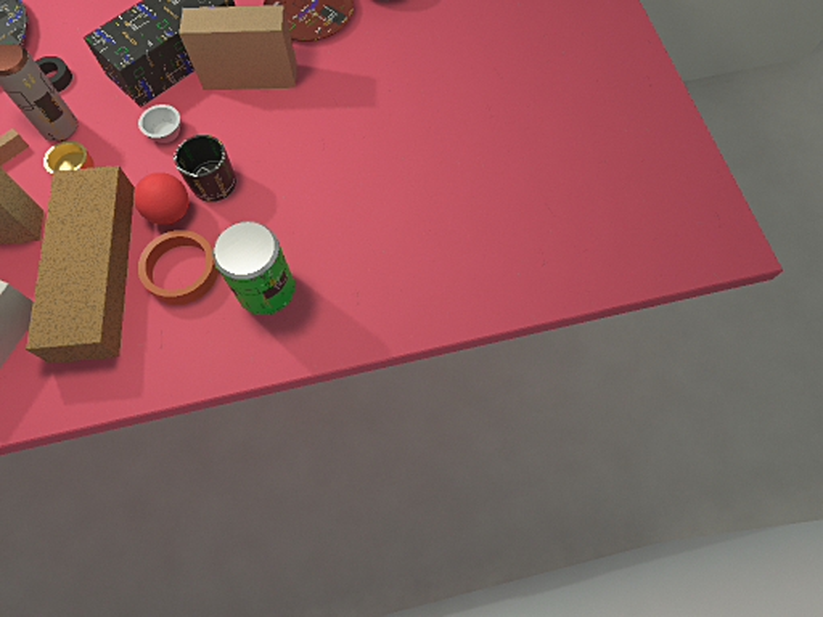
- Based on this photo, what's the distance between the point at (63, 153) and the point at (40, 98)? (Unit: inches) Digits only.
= 3.1
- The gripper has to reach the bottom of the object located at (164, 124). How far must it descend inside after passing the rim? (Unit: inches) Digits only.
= 0.9
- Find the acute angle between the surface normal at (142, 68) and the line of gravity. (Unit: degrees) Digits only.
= 89
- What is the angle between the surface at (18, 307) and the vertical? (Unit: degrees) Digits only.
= 0
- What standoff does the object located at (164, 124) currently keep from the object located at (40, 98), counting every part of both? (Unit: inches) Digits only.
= 3.9
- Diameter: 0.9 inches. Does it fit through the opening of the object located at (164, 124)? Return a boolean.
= True
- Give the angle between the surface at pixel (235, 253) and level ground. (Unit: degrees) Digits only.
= 0
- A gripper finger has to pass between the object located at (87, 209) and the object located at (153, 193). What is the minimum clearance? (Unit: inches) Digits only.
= 0.7
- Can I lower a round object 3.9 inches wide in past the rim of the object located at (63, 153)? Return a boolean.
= False
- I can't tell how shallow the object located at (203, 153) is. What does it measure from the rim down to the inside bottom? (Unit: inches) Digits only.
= 2.2
